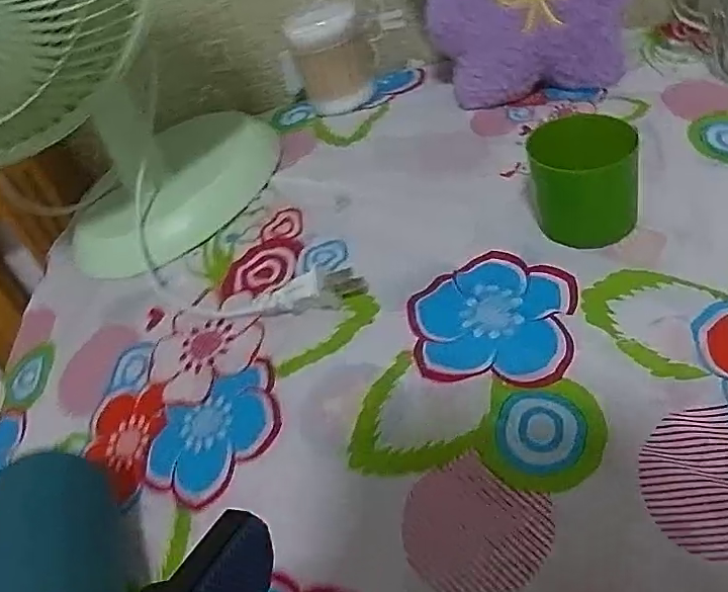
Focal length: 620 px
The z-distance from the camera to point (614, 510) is 7.4 in.
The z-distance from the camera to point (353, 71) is 17.5 in.
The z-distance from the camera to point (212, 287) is 13.8 in.
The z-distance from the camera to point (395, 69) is 19.2 in.
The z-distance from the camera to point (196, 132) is 18.4 in.
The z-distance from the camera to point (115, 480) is 10.8 in.
